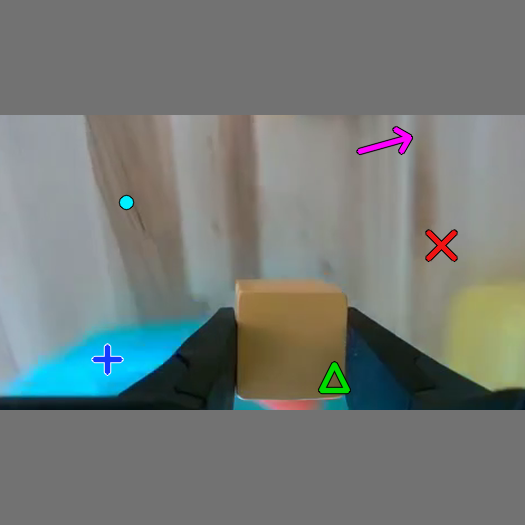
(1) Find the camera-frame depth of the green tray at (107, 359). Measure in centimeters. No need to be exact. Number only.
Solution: 16
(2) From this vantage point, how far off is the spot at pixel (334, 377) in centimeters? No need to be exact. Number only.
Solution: 10
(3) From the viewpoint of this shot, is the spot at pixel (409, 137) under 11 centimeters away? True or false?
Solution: False
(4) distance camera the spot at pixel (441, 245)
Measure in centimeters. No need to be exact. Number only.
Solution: 22
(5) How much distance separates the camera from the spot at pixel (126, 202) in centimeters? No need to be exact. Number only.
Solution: 20
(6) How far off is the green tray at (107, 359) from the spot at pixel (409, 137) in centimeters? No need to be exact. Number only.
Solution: 20
